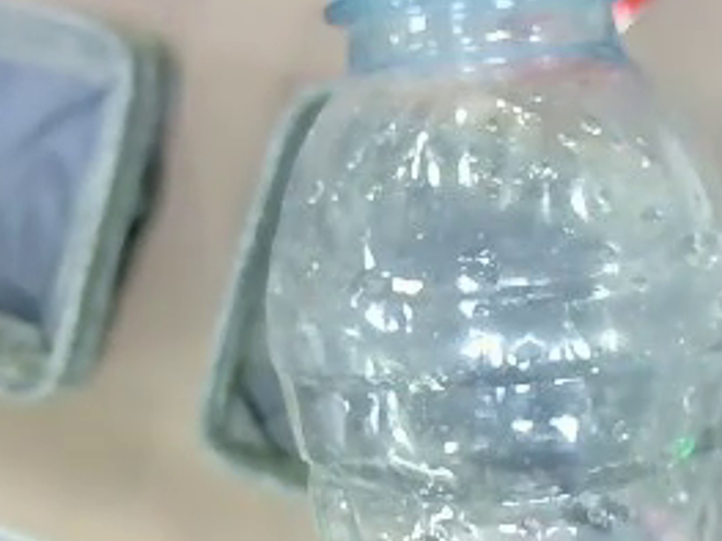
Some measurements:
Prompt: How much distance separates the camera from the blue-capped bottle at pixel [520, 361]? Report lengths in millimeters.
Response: Seen from the camera, the blue-capped bottle at pixel [520, 361] lies at a depth of 81 millimetres.

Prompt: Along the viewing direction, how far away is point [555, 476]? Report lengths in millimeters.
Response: The camera sees point [555, 476] at a depth of 82 millimetres.

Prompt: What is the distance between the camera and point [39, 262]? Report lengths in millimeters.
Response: The distance from the camera to point [39, 262] comes out to 626 millimetres.

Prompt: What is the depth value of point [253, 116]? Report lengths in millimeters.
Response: Point [253, 116] sits 605 millimetres from the camera.

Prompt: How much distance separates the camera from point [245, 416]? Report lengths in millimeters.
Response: Relative to the camera, point [245, 416] sits at a depth of 594 millimetres.

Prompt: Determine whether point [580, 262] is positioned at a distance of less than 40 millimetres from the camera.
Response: no

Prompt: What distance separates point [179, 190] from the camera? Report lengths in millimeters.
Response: The depth of point [179, 190] is 616 millimetres.

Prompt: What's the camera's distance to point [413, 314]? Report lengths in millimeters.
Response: In this image, the depth of point [413, 314] is roughly 85 millimetres.

